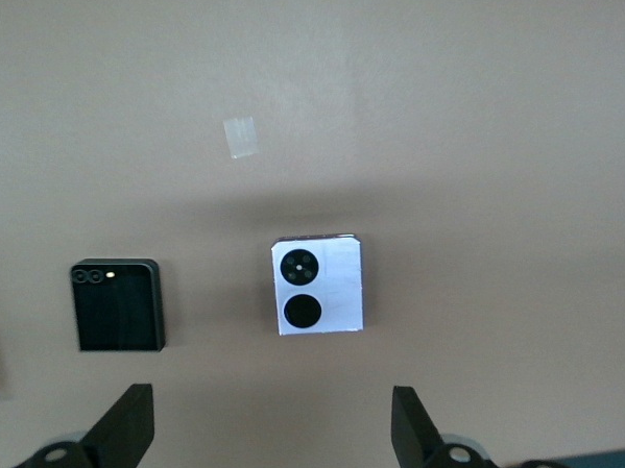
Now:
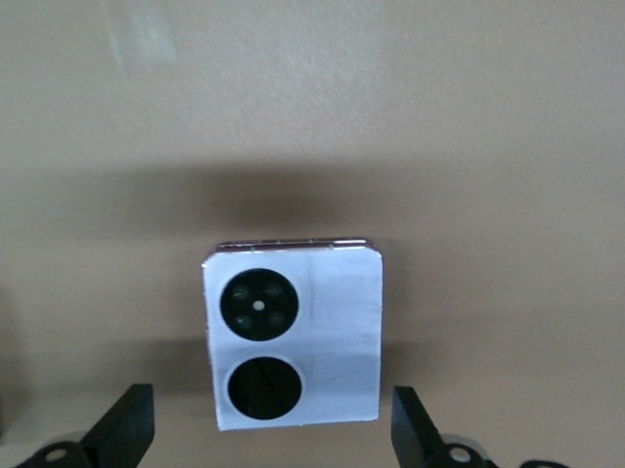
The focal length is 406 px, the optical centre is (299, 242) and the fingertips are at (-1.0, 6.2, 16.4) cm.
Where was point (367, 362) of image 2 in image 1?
[355, 297]
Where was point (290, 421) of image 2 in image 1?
[316, 329]
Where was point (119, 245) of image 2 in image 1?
[230, 240]
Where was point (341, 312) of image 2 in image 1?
[340, 270]
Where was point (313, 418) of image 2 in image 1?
[328, 328]
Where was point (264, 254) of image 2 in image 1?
[301, 242]
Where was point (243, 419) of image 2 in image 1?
[292, 328]
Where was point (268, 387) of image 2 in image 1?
[305, 309]
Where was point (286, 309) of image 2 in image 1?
[312, 269]
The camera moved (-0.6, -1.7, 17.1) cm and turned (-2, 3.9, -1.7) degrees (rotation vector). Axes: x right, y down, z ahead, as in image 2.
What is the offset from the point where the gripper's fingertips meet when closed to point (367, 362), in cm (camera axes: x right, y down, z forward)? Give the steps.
In image 1: (355, 297)
Lens distortion: small
With the camera's turn undone = (355, 297) rotated by (2, -3.9, 1.7) degrees = (325, 284)
Disparity in y = 284 - 362 = -78 px
Pixels from centre = 284 - 242 = 42 px
Depth = (focal length * move down - pixels from centre * move ahead) / disparity = (406 * (-1.7) - 42 * 17.1) / (-78) = (-690.2 - 718.2) / (-78) = -1408.4 / (-78) = 18.1 cm
Right of the camera = (x - centre x) * depth / focal length = (367 - 299) * 18.1 / 406 = 3.0 cm
Down from the camera = (y - centre y) * depth / focal length = (362 - 242) * 18.1 / 406 = 5.3 cm
Offset = (right, down, depth) - fingertips = (3.0, 5.3, 18.1) - (-1.0, 6.2, 16.4) = (4.0, -0.9, 1.7) cm
Between the fingers? no
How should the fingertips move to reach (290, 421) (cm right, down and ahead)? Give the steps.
In image 1: (316, 329)
Lens distortion: small
With the camera's turn undone = (316, 329) rotated by (2, -3.9, 1.7) degrees = (286, 314)
Disparity in y = 314 - 421 = -107 px
Pixels from centre = 314 - 242 = 72 px
Depth = (focal length * move down - pixels from centre * move ahead) / disparity = (406 * (-1.7) - 72 * 17.1) / (-107) = (-690.2 - 1231.2) / (-107) = -1921.4 / (-107) = 18.0 cm
Right of the camera = (x - centre x) * depth / focal length = (290 - 299) * 18.0 / 406 = -0.4 cm
Down from the camera = (y - centre y) * depth / focal length = (421 - 242) * 18.0 / 406 = 7.9 cm
Offset = (right, down, depth) - fingertips = (-0.4, 7.9, 18.0) - (-1.0, 6.2, 16.4) = (0.6, 1.7, 1.6) cm
Between the fingers? no
